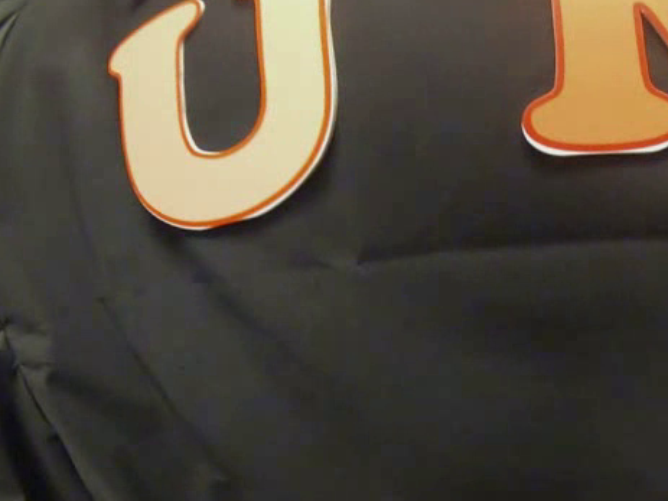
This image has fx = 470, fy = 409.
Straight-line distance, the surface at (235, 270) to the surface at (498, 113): 29.6 cm.
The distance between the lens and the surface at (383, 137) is 38.0 cm.
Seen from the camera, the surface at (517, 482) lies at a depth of 39.5 cm.
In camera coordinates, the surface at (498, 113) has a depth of 33.6 cm.
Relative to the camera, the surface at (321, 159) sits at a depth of 40.8 cm.
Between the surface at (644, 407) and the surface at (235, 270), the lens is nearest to the surface at (644, 407).
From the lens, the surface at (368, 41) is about 36.8 cm away.
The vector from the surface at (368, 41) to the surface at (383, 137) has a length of 10.1 cm.
